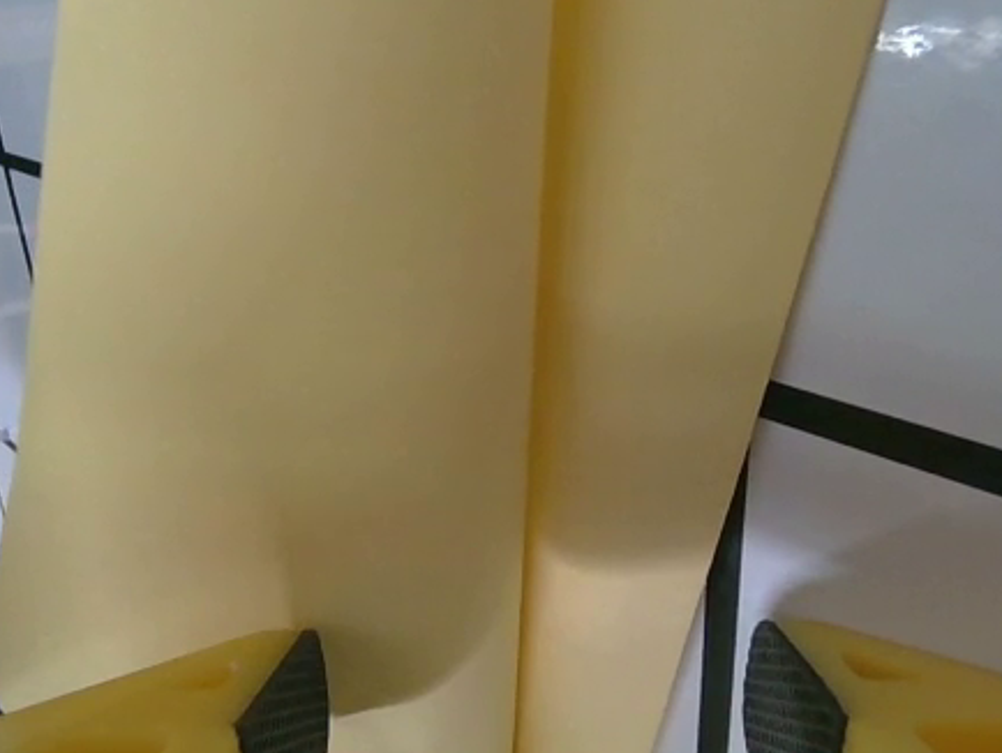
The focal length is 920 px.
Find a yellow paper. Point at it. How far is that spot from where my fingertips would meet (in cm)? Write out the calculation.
Where the fingertips would meet: at (538, 672), depth ≈ 9.3 cm
Yellow paper: at (275, 430), depth ≈ 9.3 cm
Ahead = object depth - fingertip depth = 9.3 - 9.3 = 0.0 cm
Right of the fingertips ≈ -2.7 cm
Down from the fingertips ≈ -2.5 cm
Total distance = √(ahead² + right² + down²) = √(0.0² + (-2.7)² + (-2.5)²) = 3.7 cm
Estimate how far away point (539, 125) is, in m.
0.09
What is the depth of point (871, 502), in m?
0.08
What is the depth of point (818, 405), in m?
0.08
